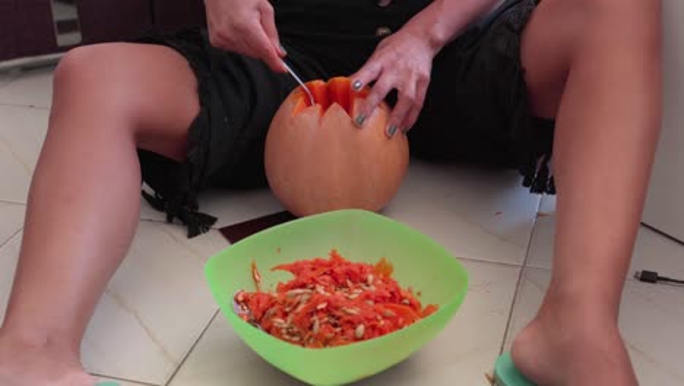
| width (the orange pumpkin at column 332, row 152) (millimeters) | 201 |
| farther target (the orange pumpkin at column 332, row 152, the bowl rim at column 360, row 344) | orange pumpkin |
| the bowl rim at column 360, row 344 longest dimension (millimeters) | 306 |
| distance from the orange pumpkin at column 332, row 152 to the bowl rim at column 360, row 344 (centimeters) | 41.8 |
